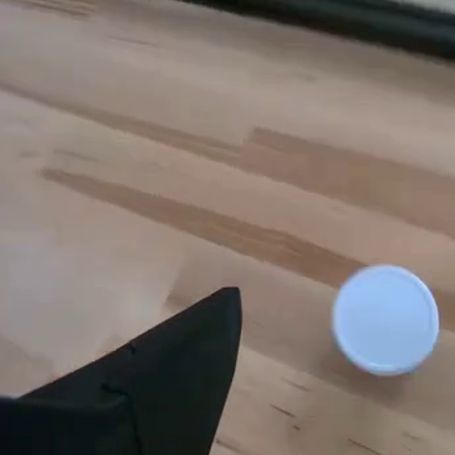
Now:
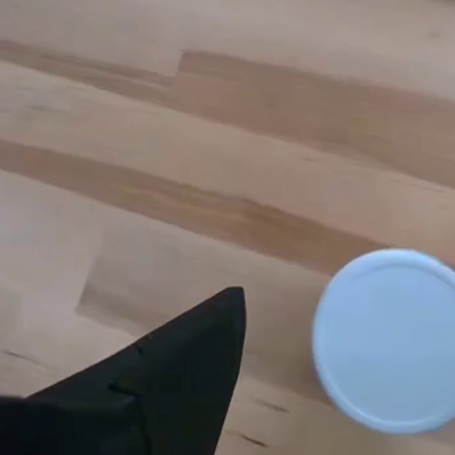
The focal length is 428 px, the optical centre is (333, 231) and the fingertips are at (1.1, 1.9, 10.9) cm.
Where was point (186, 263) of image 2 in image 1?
[243, 278]
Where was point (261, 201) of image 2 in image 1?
[300, 237]
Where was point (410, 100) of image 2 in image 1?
[412, 170]
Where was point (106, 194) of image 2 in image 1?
[190, 227]
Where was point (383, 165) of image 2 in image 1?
[390, 215]
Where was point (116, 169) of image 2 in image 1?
[199, 210]
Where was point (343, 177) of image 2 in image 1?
[360, 222]
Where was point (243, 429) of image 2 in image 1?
[277, 403]
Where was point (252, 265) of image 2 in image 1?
[290, 282]
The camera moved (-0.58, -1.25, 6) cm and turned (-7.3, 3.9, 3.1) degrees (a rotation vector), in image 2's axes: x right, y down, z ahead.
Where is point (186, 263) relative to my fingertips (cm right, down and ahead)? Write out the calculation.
Same point in image 1: (243, 278)
Lens distortion: small
Corrected for the turn = (243, 278) rotated by (7.3, -3.9, -3.1) degrees = (214, 229)
Parallax in y = 229 - 263 = -34 px
Pixels from centre = 229 - 231 = -2 px
Depth = (focal length · move down - pixels from centre · move ahead) / parallax = (428 · (-1.25) - (-2) · 6) / (-34) = (-535 - (-12)) / (-34) = -523 / (-34) = 15.4 cm
Right of the camera = (x - centre x) · depth / focal length = (186 - 333) · 15.4 / 428 = -5.3 cm
Down from the camera = (y - centre y) · depth / focal length = (263 - 231) · 15.4 / 428 = 1.2 cm
From the fingertips = (right, down, depth) - fingertips = (-5.3, 1.2, 15.4) - (1.1, 1.9, 10.9) = (-6.4, -0.7, 4.5) cm
Between the fingers? no
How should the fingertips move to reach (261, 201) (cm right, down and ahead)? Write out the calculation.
Same point in image 1: (300, 237)
Lens distortion: small
Corrected for the turn = (300, 237) rotated by (7.3, -3.9, -3.1) degrees = (269, 185)
Parallax in y = 185 - 201 = -16 px
Pixels from centre = 185 - 231 = -46 px
Depth = (focal length · move down - pixels from centre · move ahead) / parallax = (428 · (-1.25) - (-46) · 6) / (-16) = (-535 - (-276)) / (-16) = -259 / (-16) = 16.2 cm
Right of the camera = (x - centre x) · depth / focal length = (261 - 333) · 16.2 / 428 = -2.7 cm
Down from the camera = (y - centre y) · depth / focal length = (201 - 231) · 16.2 / 428 = -1.1 cm
From the fingertips = (right, down, depth) - fingertips = (-2.7, -1.1, 16.2) - (1.1, 1.9, 10.9) = (-3.8, -3.0, 5.3) cm
Between the fingers? no
